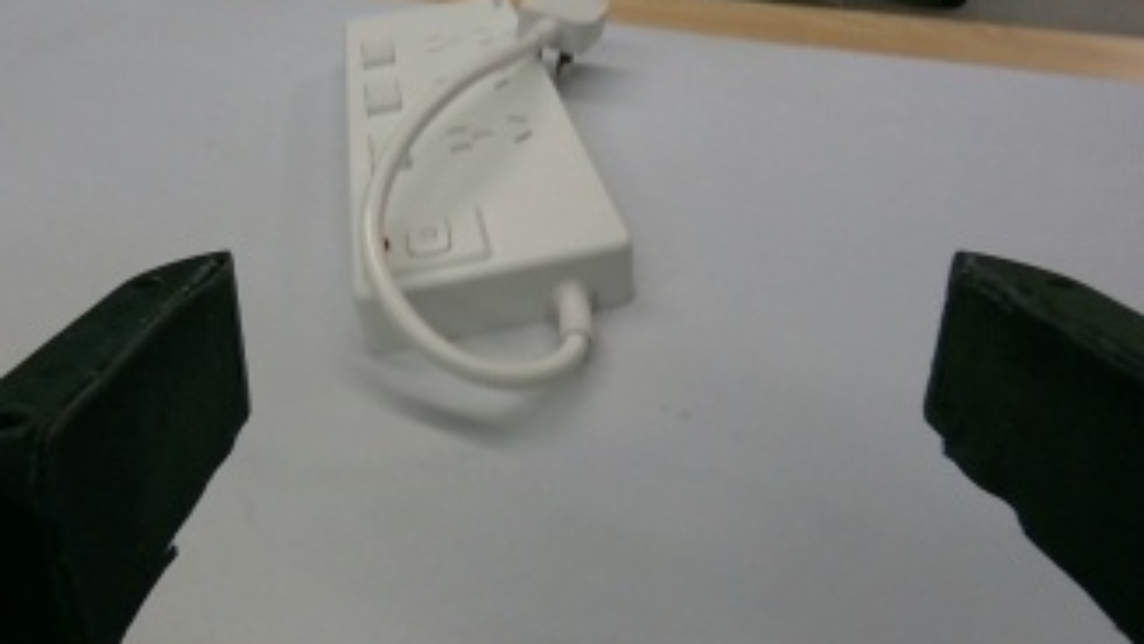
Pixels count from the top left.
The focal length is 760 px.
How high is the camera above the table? It's 17.3 cm up.
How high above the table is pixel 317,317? Its height is 0.0 cm.
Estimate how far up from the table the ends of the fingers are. I'd estimate 9.8 cm.
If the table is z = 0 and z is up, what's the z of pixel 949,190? It's 0.0 cm up.
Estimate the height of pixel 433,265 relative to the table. It's 2.5 cm up.
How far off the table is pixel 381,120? It's 2.6 cm up.
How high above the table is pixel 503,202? It's 2.5 cm up.
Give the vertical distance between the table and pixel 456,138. It's 2.5 cm up.
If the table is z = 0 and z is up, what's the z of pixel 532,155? Its height is 2.6 cm.
